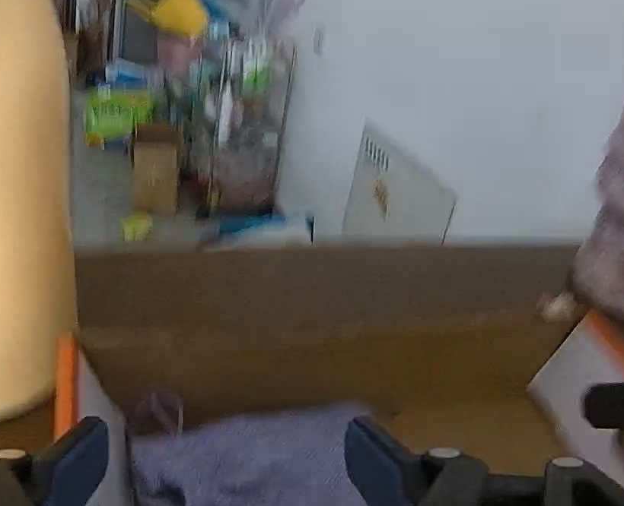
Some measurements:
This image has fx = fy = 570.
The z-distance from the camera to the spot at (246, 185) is 2.0 m.
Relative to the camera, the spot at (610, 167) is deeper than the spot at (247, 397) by 0.2 m.
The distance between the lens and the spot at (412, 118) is 1.3 m.
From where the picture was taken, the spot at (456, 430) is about 0.3 m away.
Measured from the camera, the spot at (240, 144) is 1.9 m away.
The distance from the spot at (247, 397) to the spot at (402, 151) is 1.1 m.
